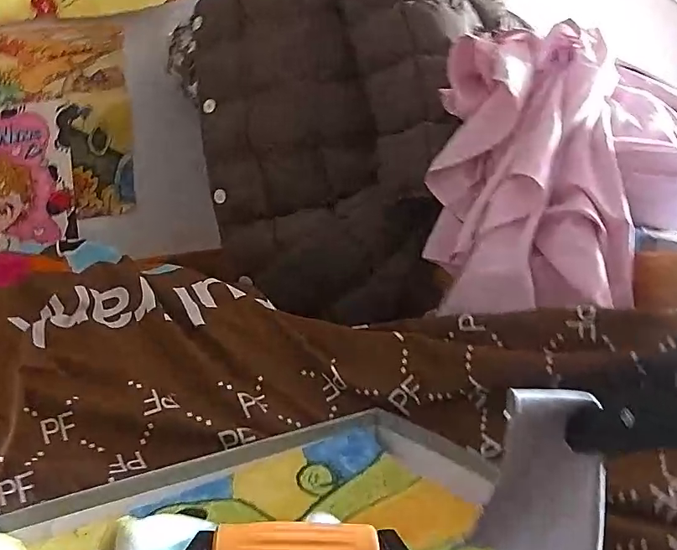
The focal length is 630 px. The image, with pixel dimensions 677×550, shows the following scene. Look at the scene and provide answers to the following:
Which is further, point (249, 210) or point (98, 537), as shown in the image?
point (249, 210)

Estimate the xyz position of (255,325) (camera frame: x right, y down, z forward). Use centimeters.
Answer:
(-8.6, 5.2, 64.6)

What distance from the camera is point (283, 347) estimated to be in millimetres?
632

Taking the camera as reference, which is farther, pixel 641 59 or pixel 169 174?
pixel 641 59

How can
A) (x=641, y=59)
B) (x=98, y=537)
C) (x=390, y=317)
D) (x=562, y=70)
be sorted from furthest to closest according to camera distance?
(x=641, y=59) > (x=390, y=317) > (x=562, y=70) > (x=98, y=537)

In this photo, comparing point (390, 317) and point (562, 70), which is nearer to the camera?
point (562, 70)

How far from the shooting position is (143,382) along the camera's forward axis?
0.554 m

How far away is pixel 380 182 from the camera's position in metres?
0.784

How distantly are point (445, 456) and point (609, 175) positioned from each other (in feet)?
1.092

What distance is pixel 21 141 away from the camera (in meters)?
0.987

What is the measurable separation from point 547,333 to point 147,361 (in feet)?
1.228

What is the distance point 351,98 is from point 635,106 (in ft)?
1.210

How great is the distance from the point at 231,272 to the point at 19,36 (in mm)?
610

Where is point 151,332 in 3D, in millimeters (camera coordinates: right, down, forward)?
(-189, 55, 614)

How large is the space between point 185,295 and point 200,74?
1.391 feet

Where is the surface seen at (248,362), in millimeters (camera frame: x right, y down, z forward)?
(-88, 86, 611)

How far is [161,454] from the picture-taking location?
1.665 feet

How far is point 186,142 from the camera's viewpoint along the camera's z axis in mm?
1178

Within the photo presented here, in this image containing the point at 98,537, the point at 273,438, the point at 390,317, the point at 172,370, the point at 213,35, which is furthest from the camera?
the point at 213,35

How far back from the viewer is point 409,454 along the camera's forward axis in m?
0.520

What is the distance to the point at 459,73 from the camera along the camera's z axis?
27.51 inches

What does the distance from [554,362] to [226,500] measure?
294 millimetres

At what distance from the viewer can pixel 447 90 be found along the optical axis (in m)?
0.722
